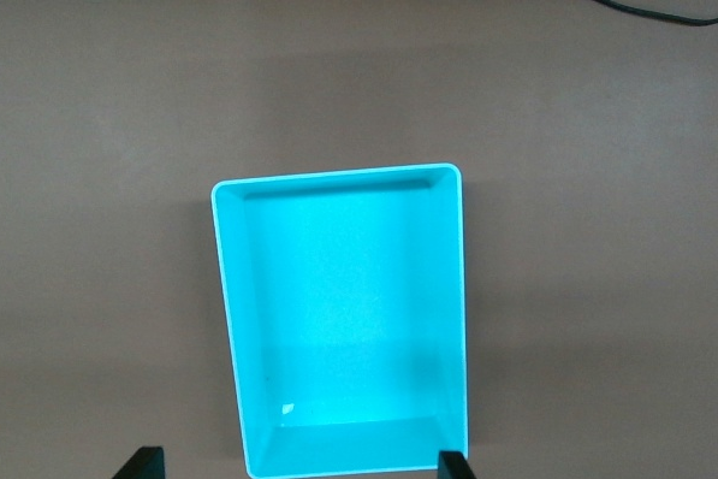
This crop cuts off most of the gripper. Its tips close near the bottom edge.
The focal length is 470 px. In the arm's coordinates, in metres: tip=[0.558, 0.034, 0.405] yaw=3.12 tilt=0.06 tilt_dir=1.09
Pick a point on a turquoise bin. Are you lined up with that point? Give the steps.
Turquoise bin: at (342, 264)
Going straight down, the gripper lands at: (332, 285)
Gap right in the image ≈ 0.011 m
Gap up in the image ≈ 0.025 m
Image right, in the arm's axes = (cos(yaw), sin(yaw)) = (cos(3.12), sin(3.12)) = (-1.000, 0.022)
Image up, in the arm's axes = (-sin(yaw), cos(yaw)) = (-0.022, -1.000)
Move = gap right × image right + gap up × image up = 0.011 × (-1.000, 0.022) + 0.025 × (-0.022, -1.000) = (-0.012, -0.025) m
Goal = tip + move = (0.558, 0.034) + (-0.012, -0.025) = (0.546, 0.009) m
Distance to move = √((-0.012)² + (-0.025)²) = 0.028 m
Lined up (within 0.02 m)? 0.028 ≥ 0.02, so no
